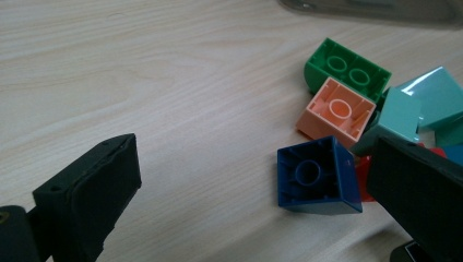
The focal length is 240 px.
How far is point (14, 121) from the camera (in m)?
0.134
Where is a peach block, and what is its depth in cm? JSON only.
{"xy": [337, 111], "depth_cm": 14.1}
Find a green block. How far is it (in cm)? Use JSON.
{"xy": [346, 74], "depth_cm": 15.9}
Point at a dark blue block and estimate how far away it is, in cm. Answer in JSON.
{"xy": [316, 175], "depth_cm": 11.8}
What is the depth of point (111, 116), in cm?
14.2
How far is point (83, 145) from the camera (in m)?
0.132
